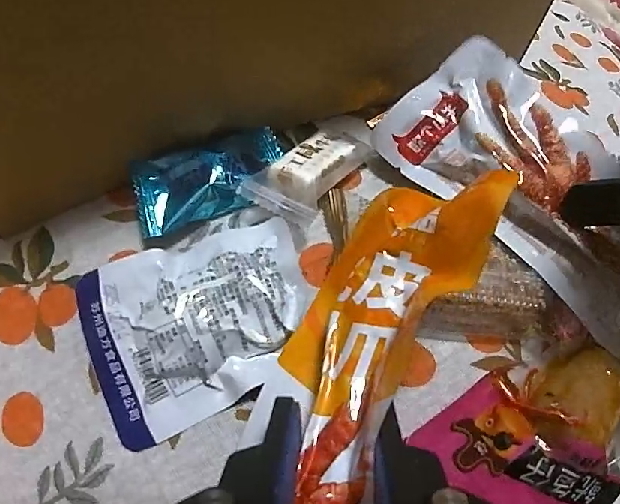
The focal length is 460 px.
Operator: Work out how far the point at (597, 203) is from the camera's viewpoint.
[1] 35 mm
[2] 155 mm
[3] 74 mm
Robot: 2
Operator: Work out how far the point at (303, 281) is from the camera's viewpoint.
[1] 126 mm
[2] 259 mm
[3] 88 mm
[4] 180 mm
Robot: 4
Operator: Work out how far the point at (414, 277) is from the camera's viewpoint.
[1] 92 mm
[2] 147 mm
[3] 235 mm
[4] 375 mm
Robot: 2
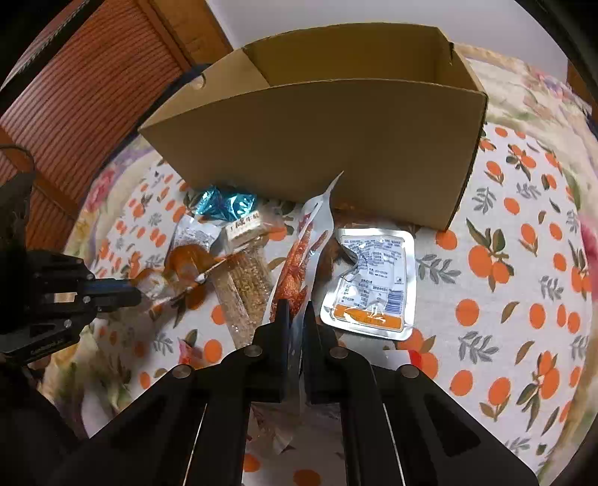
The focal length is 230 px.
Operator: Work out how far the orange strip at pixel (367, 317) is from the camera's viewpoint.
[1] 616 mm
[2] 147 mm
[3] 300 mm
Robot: 2
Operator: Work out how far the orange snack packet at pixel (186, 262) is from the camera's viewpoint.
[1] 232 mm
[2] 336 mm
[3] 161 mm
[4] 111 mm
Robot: 3
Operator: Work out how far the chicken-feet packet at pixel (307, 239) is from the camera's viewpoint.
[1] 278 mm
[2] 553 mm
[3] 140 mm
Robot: 3
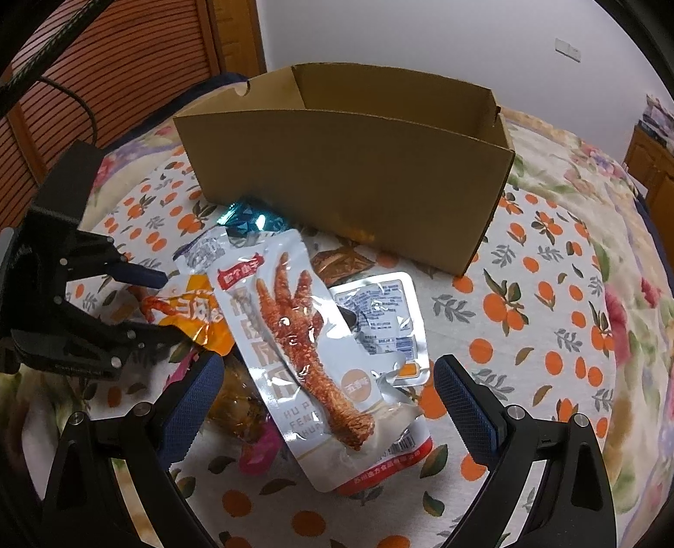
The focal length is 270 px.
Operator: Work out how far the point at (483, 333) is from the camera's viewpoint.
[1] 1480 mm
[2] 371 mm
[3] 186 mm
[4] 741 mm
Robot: 3
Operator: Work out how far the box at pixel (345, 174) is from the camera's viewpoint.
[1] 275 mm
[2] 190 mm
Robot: 2
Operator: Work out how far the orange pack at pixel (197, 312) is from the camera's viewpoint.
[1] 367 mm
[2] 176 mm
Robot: 2
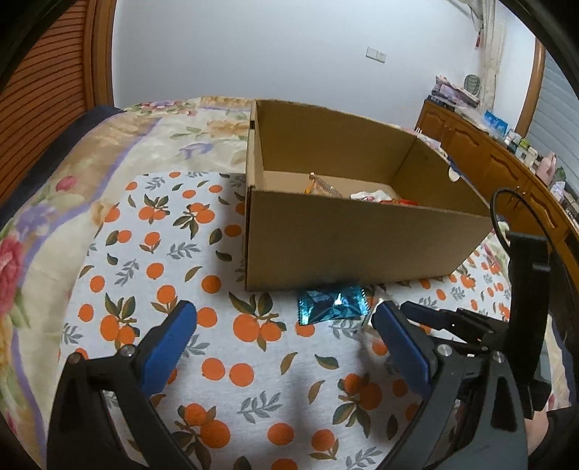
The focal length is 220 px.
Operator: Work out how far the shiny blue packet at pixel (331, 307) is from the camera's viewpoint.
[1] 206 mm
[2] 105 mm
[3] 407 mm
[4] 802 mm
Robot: 1
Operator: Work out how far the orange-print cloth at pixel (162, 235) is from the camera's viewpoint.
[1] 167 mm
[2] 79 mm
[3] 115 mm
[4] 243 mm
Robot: 4
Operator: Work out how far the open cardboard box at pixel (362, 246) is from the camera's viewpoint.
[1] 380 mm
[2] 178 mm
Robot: 2
